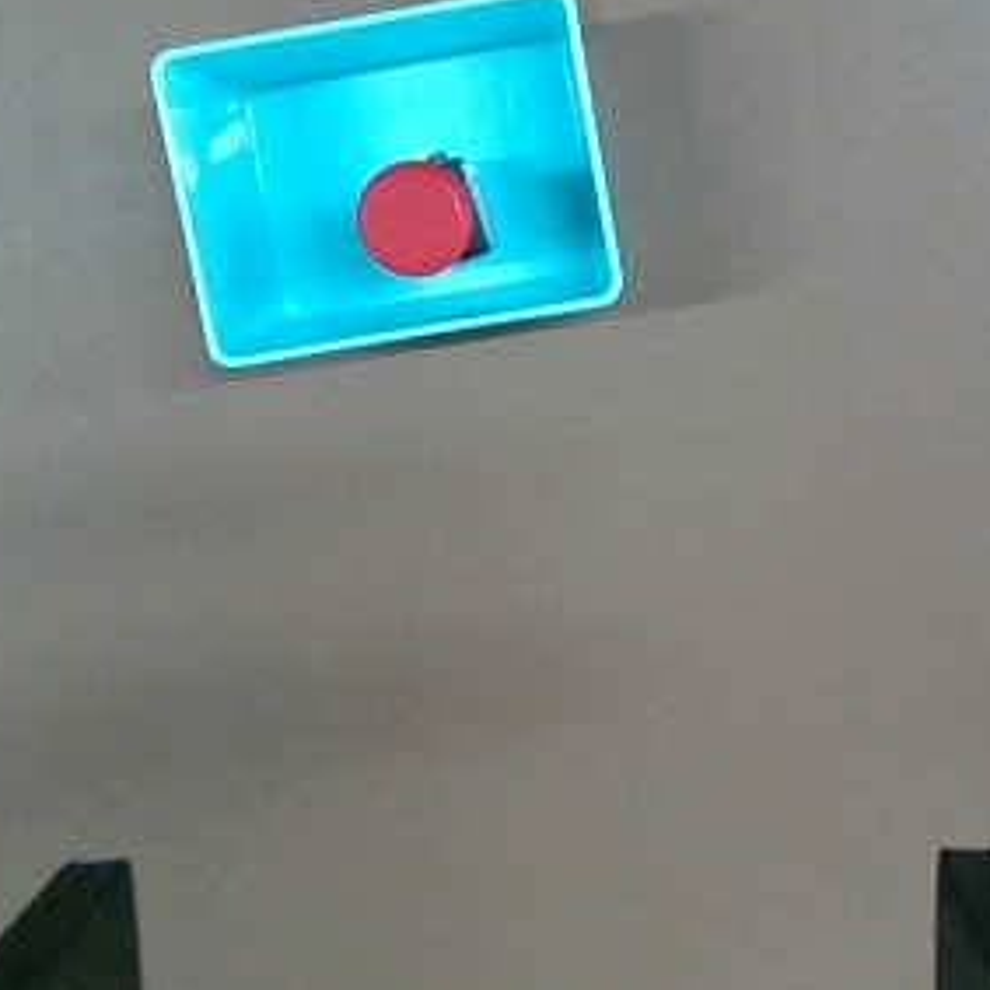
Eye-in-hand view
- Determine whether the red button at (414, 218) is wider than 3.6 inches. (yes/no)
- No.
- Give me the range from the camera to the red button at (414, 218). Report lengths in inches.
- About 17.7 inches from the camera.
